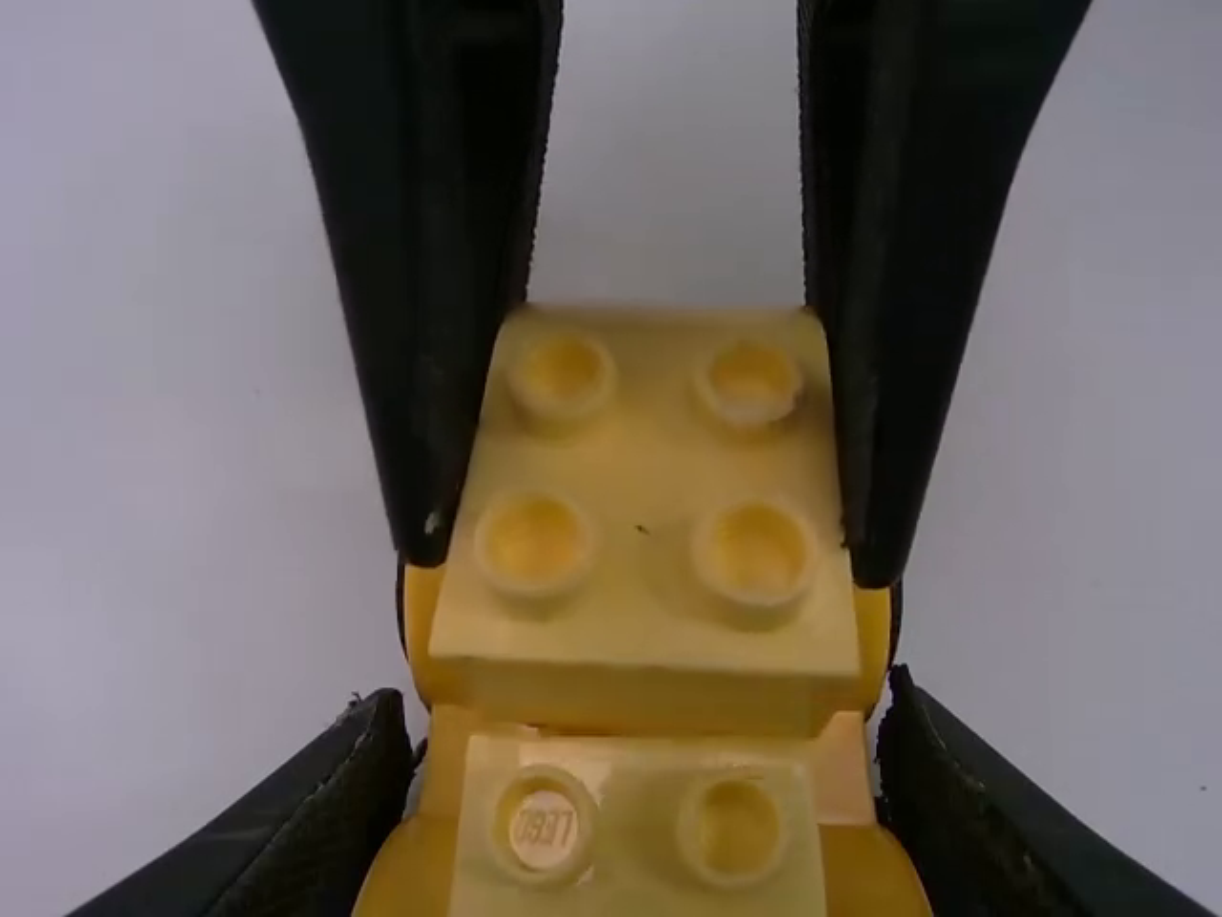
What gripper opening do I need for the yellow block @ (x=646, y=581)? approximately 3.3 cm
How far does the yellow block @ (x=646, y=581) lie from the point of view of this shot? approximately 6.3 cm
